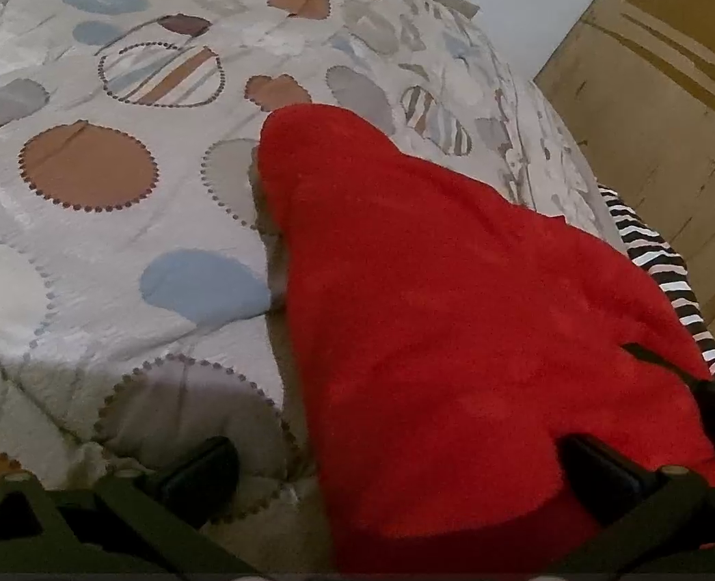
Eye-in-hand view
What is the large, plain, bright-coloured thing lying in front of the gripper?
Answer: A piece of red fabric
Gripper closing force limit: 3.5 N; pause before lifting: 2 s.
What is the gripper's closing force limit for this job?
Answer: 3.5 N
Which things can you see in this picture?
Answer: A red piece of fabric, a spotted bedcover, some black-and-white striped fabric, a brown surface and dark gripper fingers.
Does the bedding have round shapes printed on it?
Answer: Yes, it does.
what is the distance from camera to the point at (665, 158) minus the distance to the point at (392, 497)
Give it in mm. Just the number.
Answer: 810
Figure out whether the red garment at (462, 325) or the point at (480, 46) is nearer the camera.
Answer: red garment at (462, 325)
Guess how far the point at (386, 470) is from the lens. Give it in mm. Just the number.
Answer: 121
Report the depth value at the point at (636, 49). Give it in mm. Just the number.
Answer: 1058
